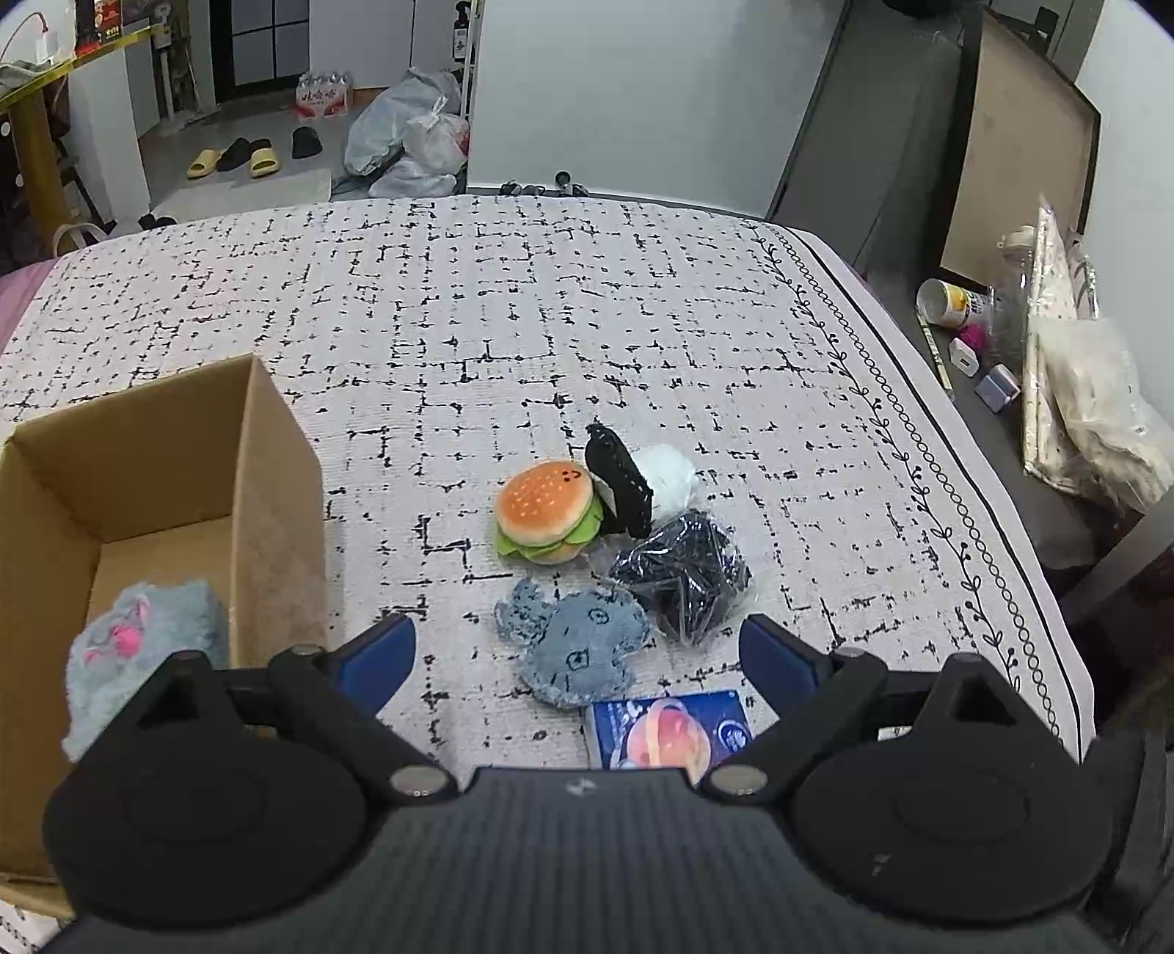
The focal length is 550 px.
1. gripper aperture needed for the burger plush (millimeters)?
51
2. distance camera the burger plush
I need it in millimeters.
250
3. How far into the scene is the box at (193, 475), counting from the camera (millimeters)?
214
